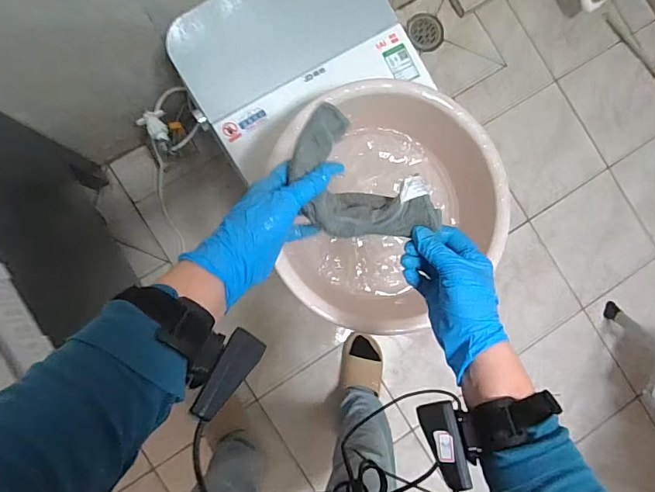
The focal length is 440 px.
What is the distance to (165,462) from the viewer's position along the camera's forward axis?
1.158m

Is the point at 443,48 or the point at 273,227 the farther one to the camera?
the point at 443,48

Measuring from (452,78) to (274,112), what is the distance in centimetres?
72.6

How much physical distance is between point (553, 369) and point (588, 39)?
0.955m

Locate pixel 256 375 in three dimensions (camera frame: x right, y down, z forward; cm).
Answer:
(-18.4, 33.9, 115.7)

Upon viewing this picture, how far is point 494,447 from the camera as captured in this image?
346mm

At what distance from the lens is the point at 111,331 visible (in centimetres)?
27.2

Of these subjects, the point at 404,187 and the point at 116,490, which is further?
the point at 116,490

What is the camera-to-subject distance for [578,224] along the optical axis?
48.90 inches

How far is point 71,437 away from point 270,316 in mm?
932

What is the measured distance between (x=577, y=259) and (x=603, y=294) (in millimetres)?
130

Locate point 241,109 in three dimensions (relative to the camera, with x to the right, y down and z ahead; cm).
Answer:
(-14.6, -23.2, 75.3)

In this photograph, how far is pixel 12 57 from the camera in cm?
71.3

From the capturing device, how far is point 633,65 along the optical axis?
1.218 metres

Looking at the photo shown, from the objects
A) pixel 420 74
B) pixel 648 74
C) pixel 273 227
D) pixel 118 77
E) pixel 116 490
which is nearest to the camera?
pixel 273 227

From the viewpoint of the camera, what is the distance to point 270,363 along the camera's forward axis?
1.170 metres

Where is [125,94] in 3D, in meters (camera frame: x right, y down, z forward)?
(-0.416, -0.313, 0.921)

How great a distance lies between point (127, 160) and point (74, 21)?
0.480 metres

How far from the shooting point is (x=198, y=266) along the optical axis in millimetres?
328

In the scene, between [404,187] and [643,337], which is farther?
[643,337]

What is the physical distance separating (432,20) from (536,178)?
542 millimetres

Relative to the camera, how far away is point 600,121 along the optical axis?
1.224 metres

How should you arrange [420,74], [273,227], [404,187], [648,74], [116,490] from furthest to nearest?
[648,74], [116,490], [420,74], [404,187], [273,227]
